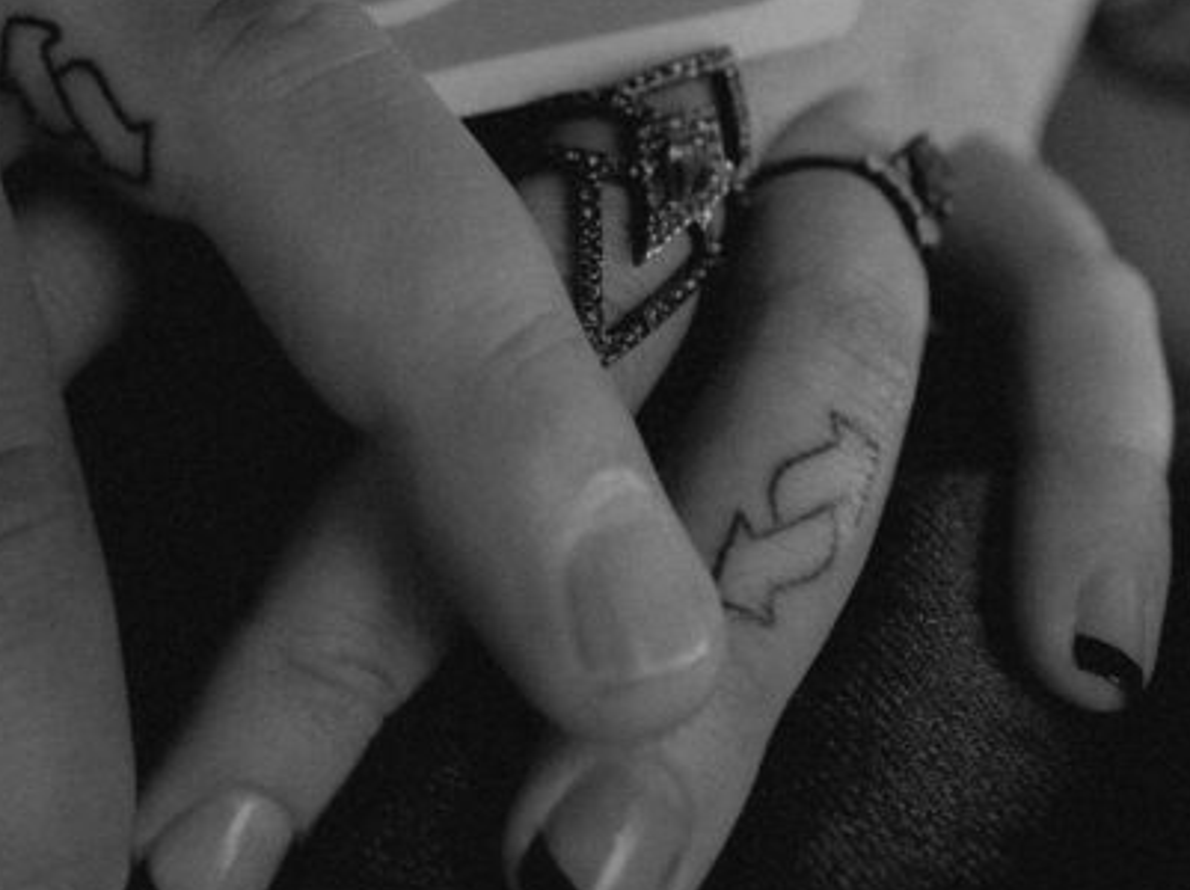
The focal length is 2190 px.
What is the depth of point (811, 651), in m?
0.173
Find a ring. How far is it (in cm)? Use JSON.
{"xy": [651, 167], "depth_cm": 19.9}
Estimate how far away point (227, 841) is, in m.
0.159
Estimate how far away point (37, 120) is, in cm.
18.1
